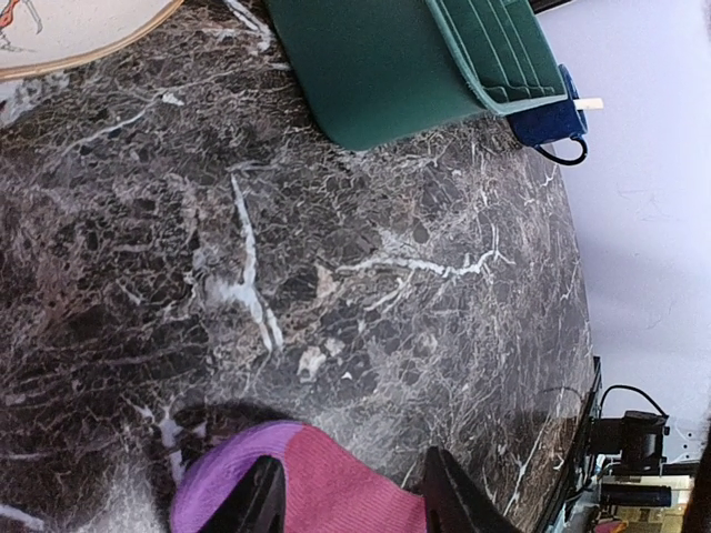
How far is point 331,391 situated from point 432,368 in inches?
3.22

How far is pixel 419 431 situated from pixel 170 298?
15.7cm

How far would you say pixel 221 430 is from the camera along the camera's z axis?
0.412 ft

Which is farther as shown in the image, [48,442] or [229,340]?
[229,340]

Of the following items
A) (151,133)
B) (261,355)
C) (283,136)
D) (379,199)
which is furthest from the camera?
(379,199)

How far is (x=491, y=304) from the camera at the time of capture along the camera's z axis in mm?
290

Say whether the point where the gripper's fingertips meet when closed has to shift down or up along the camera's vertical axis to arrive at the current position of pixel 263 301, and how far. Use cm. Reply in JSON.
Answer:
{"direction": "up", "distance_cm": 3.9}

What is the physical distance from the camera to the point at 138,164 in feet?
0.383

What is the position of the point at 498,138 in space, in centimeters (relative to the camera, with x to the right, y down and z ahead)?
(16.1, -13.7, 36.6)

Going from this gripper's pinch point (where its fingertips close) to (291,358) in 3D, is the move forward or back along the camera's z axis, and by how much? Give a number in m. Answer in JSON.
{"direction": "forward", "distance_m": 0.062}

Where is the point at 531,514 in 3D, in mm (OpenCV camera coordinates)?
(209, 278, 332)

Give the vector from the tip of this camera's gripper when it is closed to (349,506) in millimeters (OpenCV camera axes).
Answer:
(-1, 54, 56)

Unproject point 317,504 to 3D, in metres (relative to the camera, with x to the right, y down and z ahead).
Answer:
(-0.012, 0.098, 0.136)

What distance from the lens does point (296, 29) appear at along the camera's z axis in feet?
0.505

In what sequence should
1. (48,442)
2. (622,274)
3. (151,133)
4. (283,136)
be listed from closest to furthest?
(48,442), (151,133), (283,136), (622,274)

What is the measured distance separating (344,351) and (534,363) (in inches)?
10.73

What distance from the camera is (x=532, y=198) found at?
419 mm

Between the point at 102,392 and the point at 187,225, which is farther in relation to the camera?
the point at 187,225

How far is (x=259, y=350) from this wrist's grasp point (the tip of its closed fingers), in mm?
66

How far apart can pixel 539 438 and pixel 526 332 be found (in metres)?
0.128

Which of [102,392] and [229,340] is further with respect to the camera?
[229,340]

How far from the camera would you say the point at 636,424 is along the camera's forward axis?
434 mm

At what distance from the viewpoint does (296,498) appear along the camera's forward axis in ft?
0.427

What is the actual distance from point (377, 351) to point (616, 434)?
54.1cm

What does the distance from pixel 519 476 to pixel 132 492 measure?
0.343 meters

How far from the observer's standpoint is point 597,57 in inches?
20.92

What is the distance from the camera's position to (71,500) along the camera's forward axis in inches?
3.24
